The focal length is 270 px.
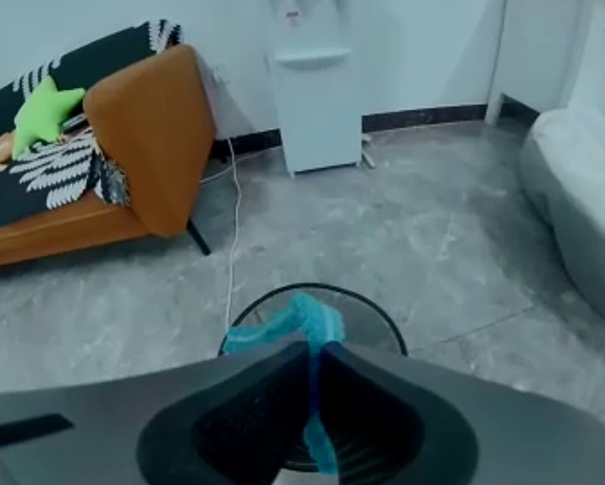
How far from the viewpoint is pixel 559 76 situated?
0.682 m

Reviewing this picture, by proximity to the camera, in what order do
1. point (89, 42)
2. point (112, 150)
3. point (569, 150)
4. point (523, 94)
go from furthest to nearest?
point (523, 94) → point (89, 42) → point (569, 150) → point (112, 150)

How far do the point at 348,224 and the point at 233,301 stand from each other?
0.404 metres

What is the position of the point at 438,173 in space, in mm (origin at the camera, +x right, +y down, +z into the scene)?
(521, -255, 941)

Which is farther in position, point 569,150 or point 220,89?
point 220,89

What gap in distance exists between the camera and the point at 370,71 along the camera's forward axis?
3.291ft

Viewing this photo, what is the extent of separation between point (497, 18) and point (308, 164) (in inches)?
45.00

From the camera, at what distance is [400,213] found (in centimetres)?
82.5

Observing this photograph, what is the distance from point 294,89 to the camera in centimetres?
77.8

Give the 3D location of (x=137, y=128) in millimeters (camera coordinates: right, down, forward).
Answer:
(-333, -218, 469)

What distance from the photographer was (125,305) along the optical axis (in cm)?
71.1

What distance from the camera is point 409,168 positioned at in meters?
0.988

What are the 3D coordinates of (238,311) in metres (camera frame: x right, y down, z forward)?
(-0.159, 0.172, 0.669)

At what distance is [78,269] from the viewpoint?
83.0cm

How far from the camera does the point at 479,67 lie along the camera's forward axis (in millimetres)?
996

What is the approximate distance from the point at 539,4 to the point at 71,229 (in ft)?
5.853

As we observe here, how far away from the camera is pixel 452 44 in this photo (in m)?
0.918

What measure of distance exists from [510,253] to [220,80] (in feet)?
3.917

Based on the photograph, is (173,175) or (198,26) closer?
(173,175)

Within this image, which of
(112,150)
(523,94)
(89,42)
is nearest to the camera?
(112,150)

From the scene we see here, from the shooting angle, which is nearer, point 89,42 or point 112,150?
point 112,150

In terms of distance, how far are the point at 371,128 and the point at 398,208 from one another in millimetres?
570

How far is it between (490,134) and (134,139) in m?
1.470
